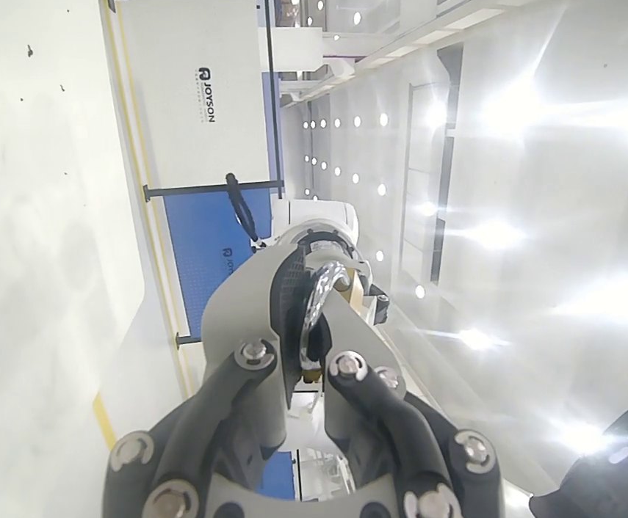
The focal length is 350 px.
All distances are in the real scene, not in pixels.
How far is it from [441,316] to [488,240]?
4.705 feet

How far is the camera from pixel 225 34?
8.995 ft

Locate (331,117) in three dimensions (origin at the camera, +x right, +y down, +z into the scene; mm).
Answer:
(369, -2966, 7472)

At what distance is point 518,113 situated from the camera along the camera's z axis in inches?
138.97

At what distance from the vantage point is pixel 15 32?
1.037 feet

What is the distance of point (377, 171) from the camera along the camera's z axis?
6.514 m

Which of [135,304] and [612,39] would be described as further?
[612,39]

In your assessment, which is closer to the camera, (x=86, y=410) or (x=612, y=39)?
(x=86, y=410)

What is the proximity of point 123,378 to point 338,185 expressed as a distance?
631.2 centimetres

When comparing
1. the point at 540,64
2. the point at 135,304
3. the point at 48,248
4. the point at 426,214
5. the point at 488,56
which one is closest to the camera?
the point at 48,248

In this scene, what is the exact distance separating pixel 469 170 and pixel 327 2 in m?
5.011

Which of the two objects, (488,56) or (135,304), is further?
(488,56)

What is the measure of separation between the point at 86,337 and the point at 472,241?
451.8 centimetres

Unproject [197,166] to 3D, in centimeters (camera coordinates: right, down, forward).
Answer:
(-99.9, -80.0, 304.3)

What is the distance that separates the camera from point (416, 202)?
552.6 cm

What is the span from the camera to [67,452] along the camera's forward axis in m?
0.344

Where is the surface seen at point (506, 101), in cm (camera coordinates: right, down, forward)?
(199.7, -163.4, 366.6)

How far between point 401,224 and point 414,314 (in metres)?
1.515

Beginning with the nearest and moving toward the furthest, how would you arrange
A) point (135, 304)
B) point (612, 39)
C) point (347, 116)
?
point (135, 304) < point (612, 39) < point (347, 116)

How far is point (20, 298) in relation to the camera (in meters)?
0.295

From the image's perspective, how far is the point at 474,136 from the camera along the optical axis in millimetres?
4156

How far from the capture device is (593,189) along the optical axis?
9.465ft

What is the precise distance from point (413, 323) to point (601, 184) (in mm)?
3402
